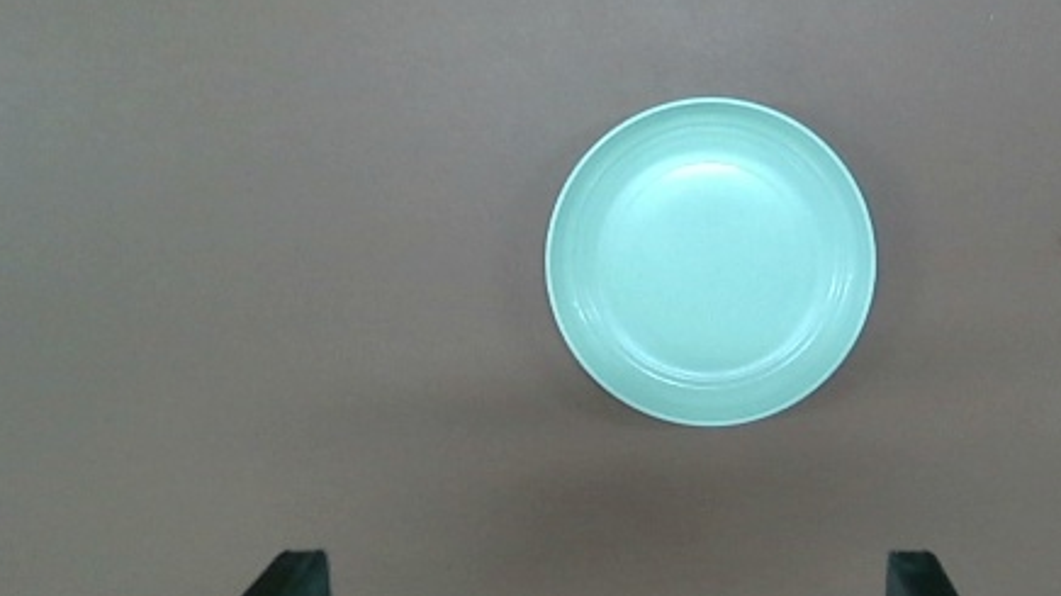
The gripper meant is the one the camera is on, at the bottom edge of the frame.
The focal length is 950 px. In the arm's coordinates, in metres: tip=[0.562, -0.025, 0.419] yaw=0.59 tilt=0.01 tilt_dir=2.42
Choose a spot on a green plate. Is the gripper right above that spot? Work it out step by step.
Green plate: pixel (714, 263)
Going straight down, the gripper lands at: (655, 261)
Error right in the picture ≈ 0.036 m
Error up in the picture ≈ -0.002 m
Picture right, in the arm's axes = (cos(yaw), sin(yaw)) = (cos(0.59), sin(0.59)) = (0.831, 0.556)
Picture up, in the arm's axes = (-sin(yaw), cos(yaw)) = (-0.556, 0.831)
Move = error right · picture right + error up · picture up = 0.036 · (0.831, 0.556) + (-0.002) · (-0.556, 0.831) = (0.031, 0.018) m
Goal = tip + move = (0.562, -0.025) + (0.031, 0.018) = (0.593, -0.007) m
Distance to move = √(0.031² + 0.018²) = 0.036 m
Lined up (within 0.02 m)? 0.036 ≥ 0.02, so no
